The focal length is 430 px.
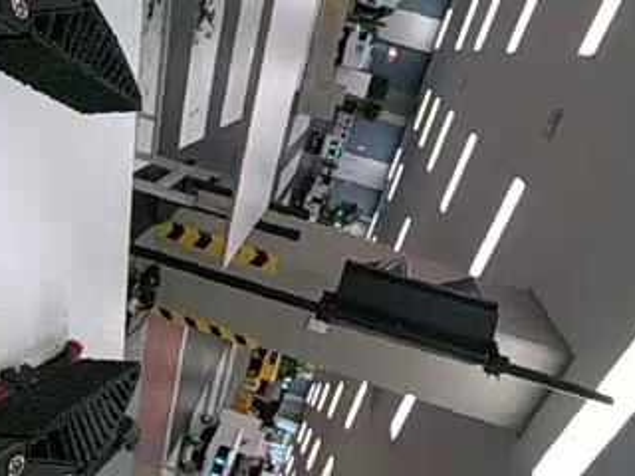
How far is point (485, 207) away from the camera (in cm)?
505.3

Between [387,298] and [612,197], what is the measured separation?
185.4 cm

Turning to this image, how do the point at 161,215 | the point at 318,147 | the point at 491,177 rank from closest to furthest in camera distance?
the point at 161,215, the point at 491,177, the point at 318,147

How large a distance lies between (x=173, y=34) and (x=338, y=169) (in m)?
11.245

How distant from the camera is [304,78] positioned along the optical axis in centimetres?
623.8

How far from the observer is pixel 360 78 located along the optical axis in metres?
10.612

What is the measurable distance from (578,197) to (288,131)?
4.495 metres

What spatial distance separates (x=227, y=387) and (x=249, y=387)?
2.313 metres

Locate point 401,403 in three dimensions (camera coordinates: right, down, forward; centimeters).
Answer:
(106.1, 209.7, 547.8)

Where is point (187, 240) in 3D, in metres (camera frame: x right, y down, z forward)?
(-0.832, 0.019, 2.726)

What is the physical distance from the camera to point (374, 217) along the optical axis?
13614mm

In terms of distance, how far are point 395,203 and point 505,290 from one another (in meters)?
8.300

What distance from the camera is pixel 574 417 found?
2.475 meters

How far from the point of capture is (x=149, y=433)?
4353mm

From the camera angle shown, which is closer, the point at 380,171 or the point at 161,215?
the point at 161,215

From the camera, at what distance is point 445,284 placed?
209.2 centimetres

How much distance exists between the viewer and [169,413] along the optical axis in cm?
491.3

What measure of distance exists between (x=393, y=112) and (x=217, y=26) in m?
10.795

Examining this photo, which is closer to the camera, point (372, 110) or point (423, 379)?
point (423, 379)

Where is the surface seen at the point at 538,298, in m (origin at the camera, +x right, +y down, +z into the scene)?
(1.654, 0.454, 3.272)

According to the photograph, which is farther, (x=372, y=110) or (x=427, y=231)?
(x=372, y=110)

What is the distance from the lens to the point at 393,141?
42.378 ft

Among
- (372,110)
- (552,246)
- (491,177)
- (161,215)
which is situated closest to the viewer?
(161,215)
